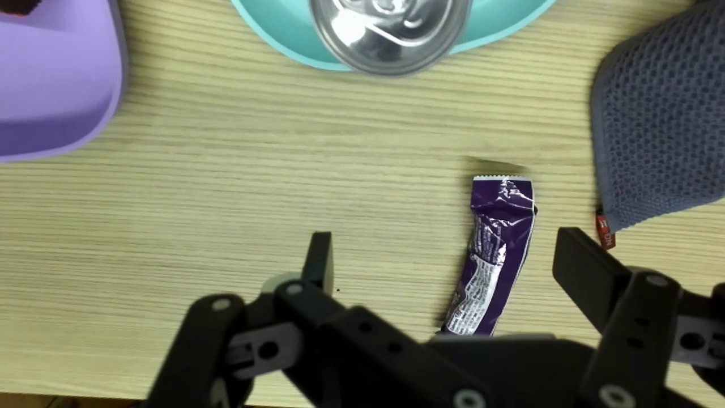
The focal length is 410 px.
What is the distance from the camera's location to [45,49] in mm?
243

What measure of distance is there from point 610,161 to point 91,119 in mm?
324

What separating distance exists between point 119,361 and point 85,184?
16.8 centimetres

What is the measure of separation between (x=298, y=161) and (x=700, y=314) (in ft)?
0.72

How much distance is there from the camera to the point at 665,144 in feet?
0.81

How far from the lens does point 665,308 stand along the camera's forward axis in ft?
0.31

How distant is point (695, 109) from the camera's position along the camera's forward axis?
22.1 cm

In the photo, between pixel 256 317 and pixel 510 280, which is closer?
pixel 256 317

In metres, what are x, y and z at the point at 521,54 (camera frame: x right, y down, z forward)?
(0.091, -0.085, 0.243)

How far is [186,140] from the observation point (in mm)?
268

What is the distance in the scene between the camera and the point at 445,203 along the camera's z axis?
0.938ft

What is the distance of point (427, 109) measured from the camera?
257mm

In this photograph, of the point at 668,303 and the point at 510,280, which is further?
the point at 510,280

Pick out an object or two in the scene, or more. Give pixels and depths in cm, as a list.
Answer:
- purple-wrapped bar [501,249]: 26.9 cm
- dark grey cloth [668,124]: 23.8 cm

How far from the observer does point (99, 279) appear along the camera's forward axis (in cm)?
31.7

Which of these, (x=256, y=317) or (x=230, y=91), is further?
(x=230, y=91)

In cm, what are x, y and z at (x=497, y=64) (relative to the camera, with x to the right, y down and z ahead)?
(7.8, -8.0, 24.5)

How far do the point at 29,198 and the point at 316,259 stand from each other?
10.54 inches
